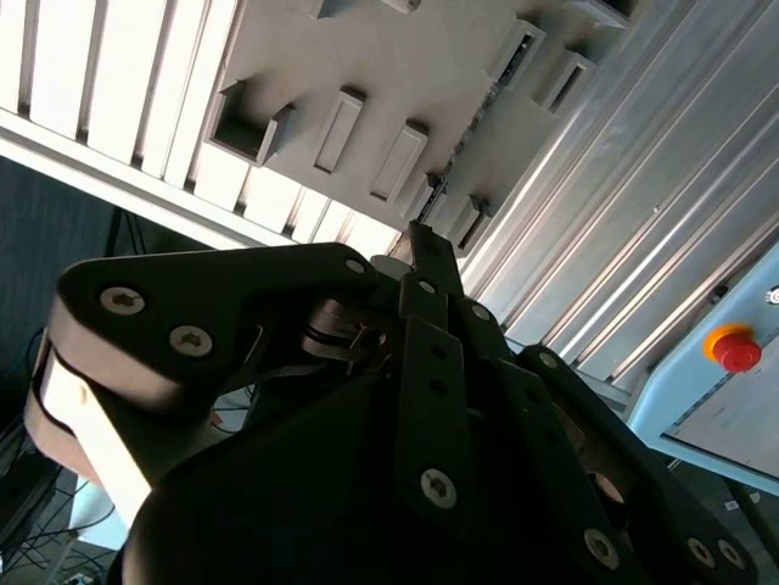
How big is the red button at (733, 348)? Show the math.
Physical size ~ 3.0 cm
Opposite edges: (723, 336), (751, 368)
Apparent size = sqrt((751 - 723)**2 + (368 - 336)**2) = 43 px
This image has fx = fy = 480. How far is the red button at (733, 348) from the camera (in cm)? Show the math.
Depth = focal length * physical size / apparent size = 480 * 3.0 / 43 = 33.5 cm
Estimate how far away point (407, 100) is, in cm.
31.4
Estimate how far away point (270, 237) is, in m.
0.381
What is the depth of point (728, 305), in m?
0.358
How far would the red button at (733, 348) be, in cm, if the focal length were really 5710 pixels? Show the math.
Depth = focal length * physical size / apparent size = 5710 * 3.0 / 43 = 398.4 cm
